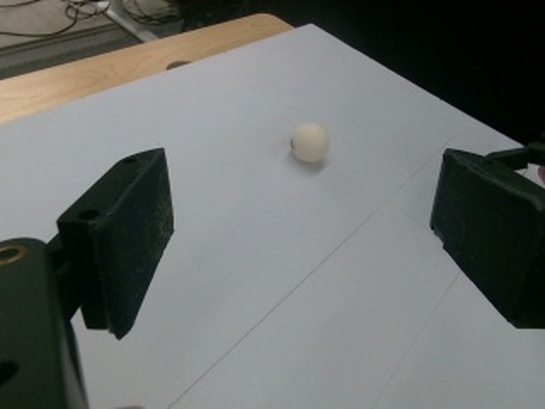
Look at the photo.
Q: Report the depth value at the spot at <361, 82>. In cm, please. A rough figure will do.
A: 53 centimetres
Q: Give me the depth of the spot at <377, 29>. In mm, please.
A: 1282 millimetres
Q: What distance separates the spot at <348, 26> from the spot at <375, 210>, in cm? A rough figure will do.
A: 123 centimetres
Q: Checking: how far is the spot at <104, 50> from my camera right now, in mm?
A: 1706 millimetres
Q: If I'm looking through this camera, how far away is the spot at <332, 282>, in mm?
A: 299 millimetres
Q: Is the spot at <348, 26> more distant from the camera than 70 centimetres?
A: yes
